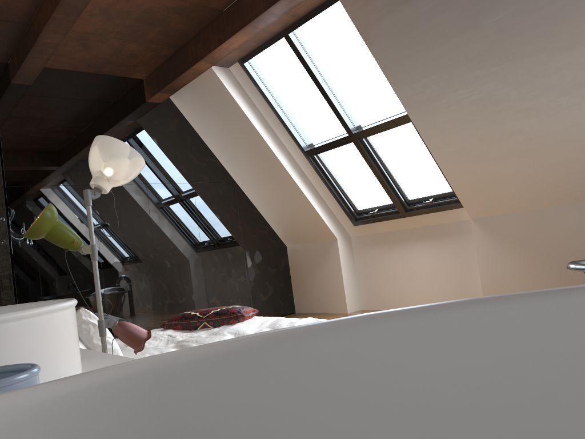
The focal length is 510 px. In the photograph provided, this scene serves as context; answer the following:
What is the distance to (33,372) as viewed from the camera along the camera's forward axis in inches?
12.5

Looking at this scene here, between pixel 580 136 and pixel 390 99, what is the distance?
5.90ft

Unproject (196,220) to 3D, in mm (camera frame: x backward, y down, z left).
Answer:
(-6724, 11, 1278)

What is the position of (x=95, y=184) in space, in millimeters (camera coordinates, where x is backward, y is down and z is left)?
(-2331, -159, 906)

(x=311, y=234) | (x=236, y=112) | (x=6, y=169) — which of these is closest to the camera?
(x=6, y=169)

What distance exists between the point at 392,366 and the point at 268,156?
20.6 feet

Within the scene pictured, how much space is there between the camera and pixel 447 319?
211mm

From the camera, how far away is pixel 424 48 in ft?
14.1

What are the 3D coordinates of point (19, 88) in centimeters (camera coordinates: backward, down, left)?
(-555, -144, 300)

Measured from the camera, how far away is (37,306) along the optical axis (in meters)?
0.96

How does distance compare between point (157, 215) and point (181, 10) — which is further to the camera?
point (157, 215)

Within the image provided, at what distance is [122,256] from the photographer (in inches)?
237

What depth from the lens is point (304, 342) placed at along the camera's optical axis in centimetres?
20

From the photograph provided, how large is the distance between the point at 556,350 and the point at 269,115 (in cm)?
615

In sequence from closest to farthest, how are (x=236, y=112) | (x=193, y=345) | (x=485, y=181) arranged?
(x=193, y=345)
(x=485, y=181)
(x=236, y=112)

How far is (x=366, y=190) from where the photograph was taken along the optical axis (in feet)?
20.6

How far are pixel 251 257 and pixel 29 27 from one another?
3875 mm

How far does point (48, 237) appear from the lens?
219 cm

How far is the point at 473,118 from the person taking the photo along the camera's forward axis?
4471 mm

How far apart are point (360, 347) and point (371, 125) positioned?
5.45 meters

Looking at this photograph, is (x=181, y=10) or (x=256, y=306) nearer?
(x=181, y=10)

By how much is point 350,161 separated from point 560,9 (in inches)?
114
